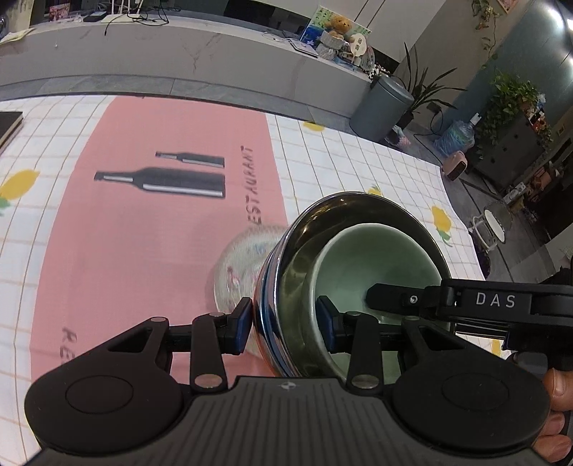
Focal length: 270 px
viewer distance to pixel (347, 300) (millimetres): 165
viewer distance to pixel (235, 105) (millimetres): 1201
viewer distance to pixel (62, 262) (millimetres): 204
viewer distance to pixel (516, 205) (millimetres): 2545
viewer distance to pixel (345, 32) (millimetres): 1201
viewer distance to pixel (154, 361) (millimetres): 64
